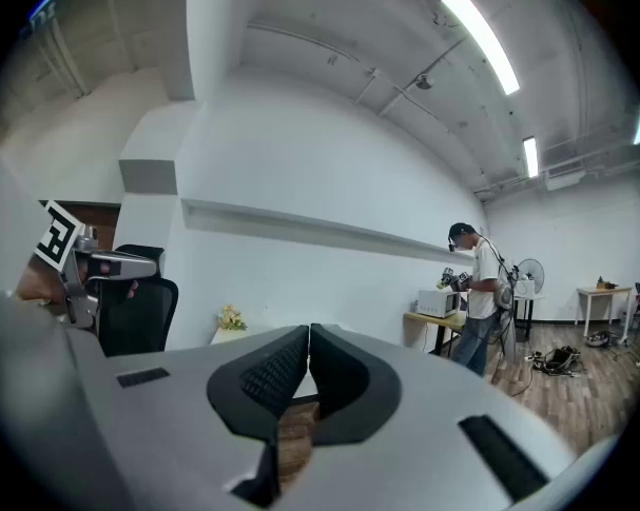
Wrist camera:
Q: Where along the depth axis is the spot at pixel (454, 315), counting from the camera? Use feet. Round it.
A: 4
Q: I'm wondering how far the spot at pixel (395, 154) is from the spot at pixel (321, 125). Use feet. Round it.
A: 3
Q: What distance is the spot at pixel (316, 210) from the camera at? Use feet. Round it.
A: 4
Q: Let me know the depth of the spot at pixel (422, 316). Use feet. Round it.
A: 5
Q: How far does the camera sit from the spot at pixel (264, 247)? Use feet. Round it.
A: 3
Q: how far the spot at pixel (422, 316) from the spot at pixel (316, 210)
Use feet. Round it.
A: 5
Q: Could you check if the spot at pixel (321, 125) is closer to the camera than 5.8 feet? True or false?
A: True.
